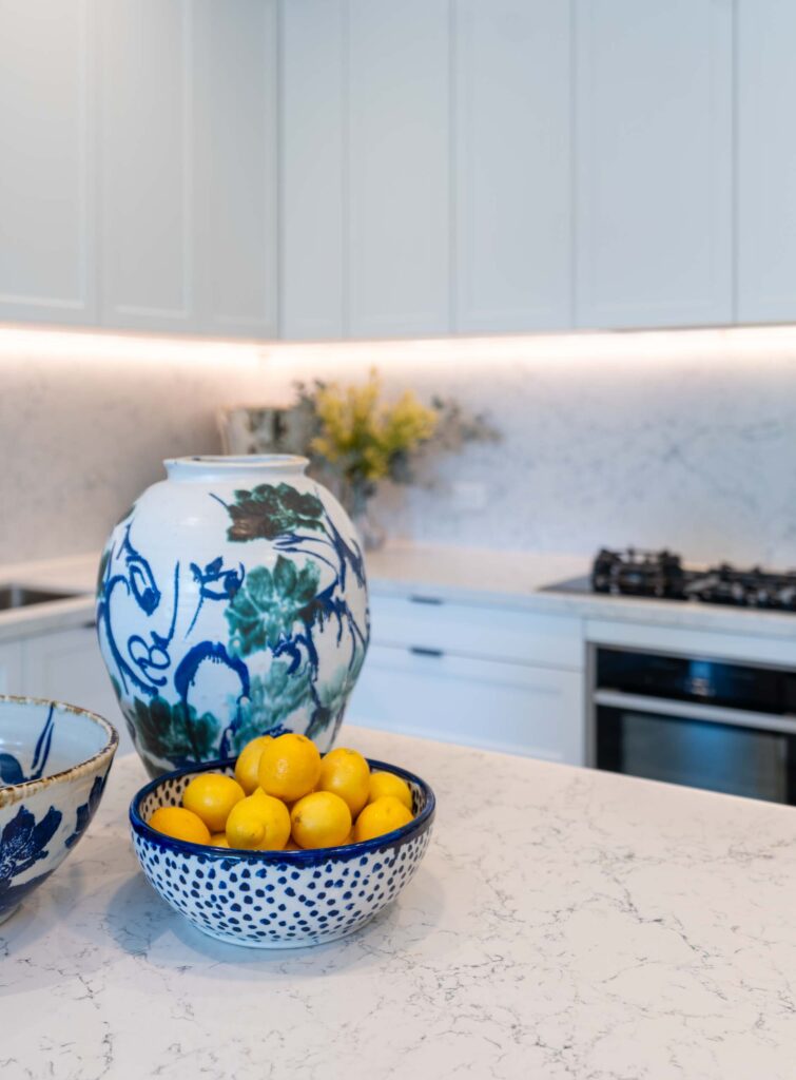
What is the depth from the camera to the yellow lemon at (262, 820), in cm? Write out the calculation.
Edges: (225, 825), (291, 824)
Real size across the view ≈ 5.1 cm
Apparent size = √((291 - 225)² + (825 - 824)²) = 66 px
Focal length ≈ 1050 px
Distance from the camera = focal length · real size / apparent size = 1050 · 5.1 / 66 = 81.1 cm
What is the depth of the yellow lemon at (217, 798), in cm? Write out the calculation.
Edges: (235, 779), (206, 828)
Real size across the view ≈ 4.7 cm
Apparent size = √((235 - 206)² + (828 - 779)²) = 57 px
Distance from the camera = focal length · real size / apparent size = 1050 · 4.7 / 57 = 86.6 cm
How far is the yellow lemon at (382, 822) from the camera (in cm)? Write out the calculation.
Edges: (352, 841), (411, 810)
Real size across the view ≈ 5.4 cm
Apparent size = √((411 - 352)² + (841 - 810)²) = 67 px
Distance from the camera = focal length · real size / apparent size = 1050 · 5.4 / 67 = 84.6 cm
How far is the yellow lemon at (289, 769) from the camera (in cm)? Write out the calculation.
Edges: (289, 733), (289, 804)
Real size across the view ≈ 5.9 cm
Apparent size = 804 - 733 = 71 px
Distance from the camera = focal length · real size / apparent size = 1050 · 5.9 / 71 = 87.3 cm
